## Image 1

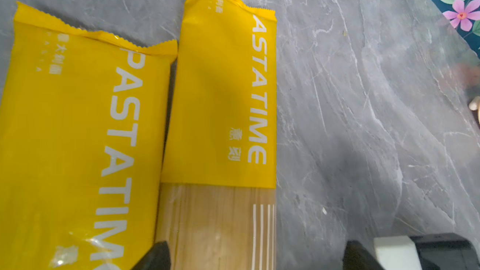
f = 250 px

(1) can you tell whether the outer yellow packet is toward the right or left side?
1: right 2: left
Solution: 2: left
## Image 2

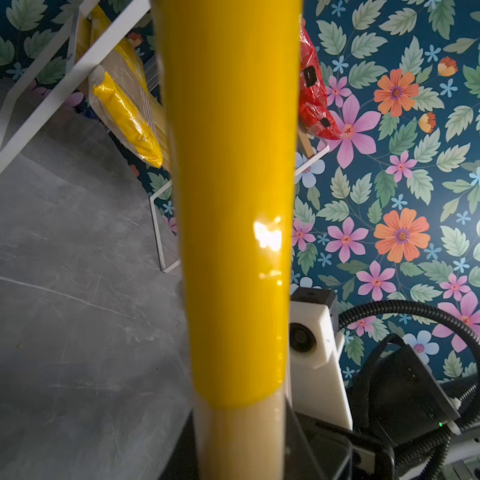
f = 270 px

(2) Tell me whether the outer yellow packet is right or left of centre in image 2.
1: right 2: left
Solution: 2: left
